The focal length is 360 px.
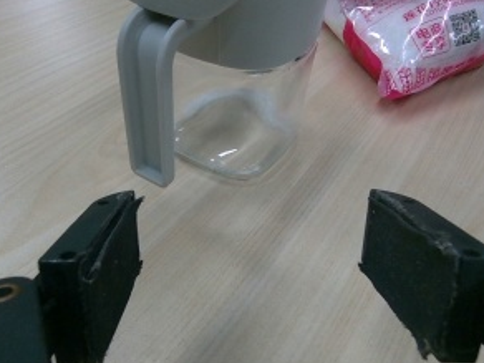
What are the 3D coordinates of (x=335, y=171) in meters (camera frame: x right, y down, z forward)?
(0.053, -0.006, 0.209)

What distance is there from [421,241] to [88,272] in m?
0.067

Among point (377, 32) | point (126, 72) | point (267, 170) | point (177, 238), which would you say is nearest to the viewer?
point (126, 72)

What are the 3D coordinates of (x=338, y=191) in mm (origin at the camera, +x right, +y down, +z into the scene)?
(52, 5, 198)

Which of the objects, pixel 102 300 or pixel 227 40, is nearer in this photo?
pixel 102 300

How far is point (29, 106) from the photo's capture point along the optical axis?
0.761ft

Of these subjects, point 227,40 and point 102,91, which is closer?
point 227,40

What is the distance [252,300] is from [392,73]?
0.625 feet

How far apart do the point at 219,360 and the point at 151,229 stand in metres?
0.068

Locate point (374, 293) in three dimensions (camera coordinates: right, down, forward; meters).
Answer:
(0.057, 0.049, 0.157)

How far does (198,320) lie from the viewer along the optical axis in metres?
0.142

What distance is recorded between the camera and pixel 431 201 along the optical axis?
0.199 meters

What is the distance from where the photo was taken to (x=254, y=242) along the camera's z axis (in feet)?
0.559

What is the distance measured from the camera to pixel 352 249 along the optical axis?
0.565 ft

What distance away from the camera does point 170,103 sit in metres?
0.135

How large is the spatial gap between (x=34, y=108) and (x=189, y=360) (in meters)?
0.194

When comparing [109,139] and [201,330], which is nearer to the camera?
[201,330]

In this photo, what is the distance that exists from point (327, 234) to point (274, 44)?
0.301ft

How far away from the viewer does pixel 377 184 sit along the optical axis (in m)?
0.205

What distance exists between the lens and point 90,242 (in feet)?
0.229

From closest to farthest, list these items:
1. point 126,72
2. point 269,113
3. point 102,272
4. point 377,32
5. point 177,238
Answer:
1. point 102,272
2. point 126,72
3. point 177,238
4. point 269,113
5. point 377,32

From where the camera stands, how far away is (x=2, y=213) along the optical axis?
17.1 centimetres

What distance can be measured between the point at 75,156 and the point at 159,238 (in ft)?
0.258
